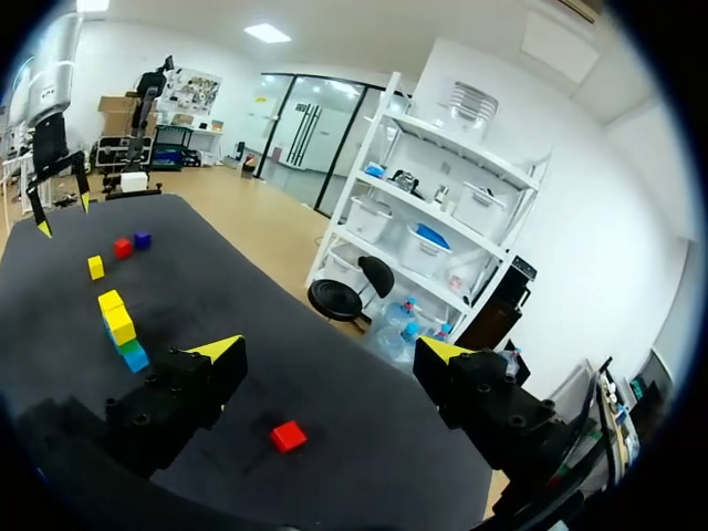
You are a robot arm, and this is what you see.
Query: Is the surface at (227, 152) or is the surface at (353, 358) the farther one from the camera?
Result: surface at (227, 152)
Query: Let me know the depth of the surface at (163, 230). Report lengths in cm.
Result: 48.1
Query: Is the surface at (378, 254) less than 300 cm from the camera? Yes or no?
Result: yes
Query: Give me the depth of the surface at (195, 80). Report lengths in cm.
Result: 242.2
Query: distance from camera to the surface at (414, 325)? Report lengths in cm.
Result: 107.8
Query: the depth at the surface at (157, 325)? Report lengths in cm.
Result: 27.6
